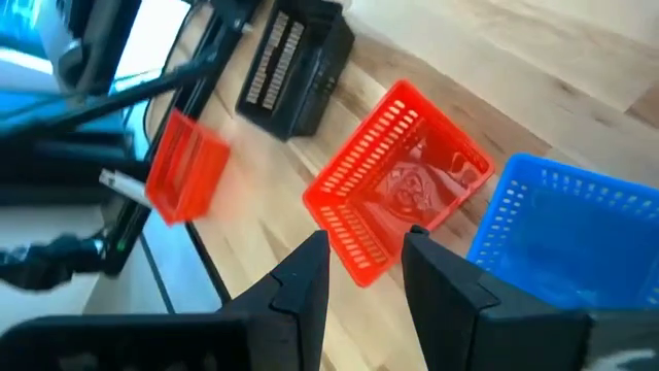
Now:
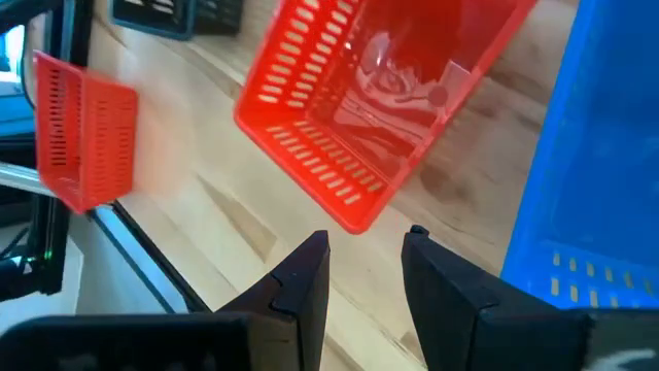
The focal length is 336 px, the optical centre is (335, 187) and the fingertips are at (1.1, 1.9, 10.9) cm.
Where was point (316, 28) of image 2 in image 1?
[367, 153]
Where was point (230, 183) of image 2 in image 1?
[282, 232]
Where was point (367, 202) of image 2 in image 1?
[373, 268]
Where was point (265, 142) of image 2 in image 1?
[317, 215]
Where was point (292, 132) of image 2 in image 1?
[335, 212]
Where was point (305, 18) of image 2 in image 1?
[363, 145]
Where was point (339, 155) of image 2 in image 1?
[361, 233]
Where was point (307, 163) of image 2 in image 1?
[340, 235]
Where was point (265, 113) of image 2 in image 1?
[321, 197]
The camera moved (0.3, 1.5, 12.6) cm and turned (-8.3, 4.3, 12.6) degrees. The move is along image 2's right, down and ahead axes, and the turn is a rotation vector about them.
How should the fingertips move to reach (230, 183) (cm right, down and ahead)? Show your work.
Same point in image 1: (282, 232)
Lens distortion: small
Without the rotation = (282, 232) rotated by (8.3, -4.3, -12.6) degrees = (263, 197)
Shift in x = 263 - 230 = 33 px
Pixels from centre = 263 - 335 = -72 px
Depth = (focal length · move right - pixels from centre · move ahead) / shift = (336 · 0.3 - (-72) · 12.6) / 33 = (100.8 - (-907.2)) / 33 = 1008 / 33 = 30.5 cm
Right of the camera = (x - centre x) · depth / focal length = (230 - 335) · 30.5 / 336 = -9.5 cm
Down from the camera = (y - centre y) · depth / focal length = (183 - 187) · 30.5 / 336 = -0.4 cm
Offset = (right, down, depth) - fingertips = (-9.5, -0.4, 30.5) - (1.1, 1.9, 10.9) = (-10.6, -2.3, 19.6) cm
Would the fingertips close on that exact spot? no
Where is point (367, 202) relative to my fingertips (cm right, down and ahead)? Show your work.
Same point in image 1: (373, 268)
Lens distortion: small, but the parallax is too slight for a reliable depth
Depth ≈ 19.4 cm
Right of the camera = (x - centre x) · depth / focal length = (367 - 335) · 19.4 / 336 = 1.8 cm
Down from the camera = (y - centre y) · depth / focal length = (202 - 187) · 19.4 / 336 = 0.9 cm
Offset = (right, down, depth) - fingertips = (1.8, 0.9, 19.4) - (1.1, 1.9, 10.9) = (0.7, -1.0, 8.5) cm
Would the fingertips close on that exact spot? no
